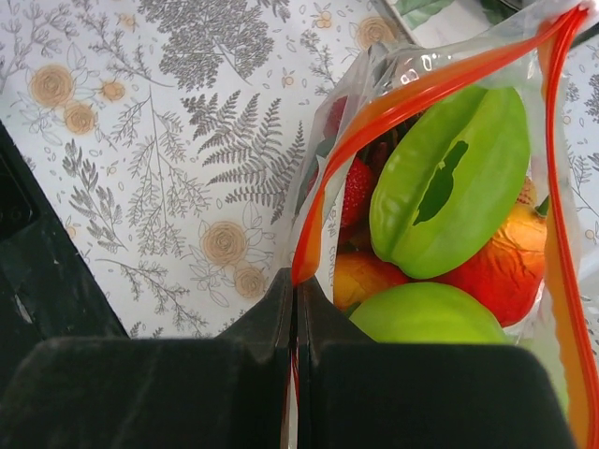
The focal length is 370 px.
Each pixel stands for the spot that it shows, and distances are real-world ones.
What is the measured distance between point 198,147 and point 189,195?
0.045m

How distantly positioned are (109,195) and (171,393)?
0.340 meters

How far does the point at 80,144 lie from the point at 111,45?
97 mm

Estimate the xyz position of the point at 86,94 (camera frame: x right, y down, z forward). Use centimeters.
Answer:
(-19.6, -12.3, 33.4)

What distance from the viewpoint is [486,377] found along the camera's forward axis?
3.1cm

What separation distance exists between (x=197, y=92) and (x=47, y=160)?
0.491 feet

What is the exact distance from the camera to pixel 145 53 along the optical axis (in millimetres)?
337

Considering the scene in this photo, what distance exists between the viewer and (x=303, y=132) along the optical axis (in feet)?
1.095

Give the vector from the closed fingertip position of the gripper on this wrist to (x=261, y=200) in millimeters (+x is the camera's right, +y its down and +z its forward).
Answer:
(-33, -44, 180)

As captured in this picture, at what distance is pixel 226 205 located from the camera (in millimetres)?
329

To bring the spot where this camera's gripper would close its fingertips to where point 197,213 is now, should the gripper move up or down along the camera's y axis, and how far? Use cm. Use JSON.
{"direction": "up", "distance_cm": 3.2}

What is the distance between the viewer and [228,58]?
338 millimetres

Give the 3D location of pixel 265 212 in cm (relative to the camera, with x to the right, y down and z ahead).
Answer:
(-3.1, -1.4, 32.9)

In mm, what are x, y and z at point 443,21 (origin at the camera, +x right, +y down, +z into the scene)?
(132, -192, 336)

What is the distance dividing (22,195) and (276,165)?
0.228 m

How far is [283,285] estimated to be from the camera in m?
0.118

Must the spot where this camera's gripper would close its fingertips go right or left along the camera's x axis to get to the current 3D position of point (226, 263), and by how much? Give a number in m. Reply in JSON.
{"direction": "left", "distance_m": 0.064}

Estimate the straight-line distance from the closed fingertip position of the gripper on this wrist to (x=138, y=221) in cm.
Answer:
23.0

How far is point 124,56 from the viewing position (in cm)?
33.7

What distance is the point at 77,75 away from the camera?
1.099 feet

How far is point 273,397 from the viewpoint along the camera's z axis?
5.2 cm

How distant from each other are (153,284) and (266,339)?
0.905 ft
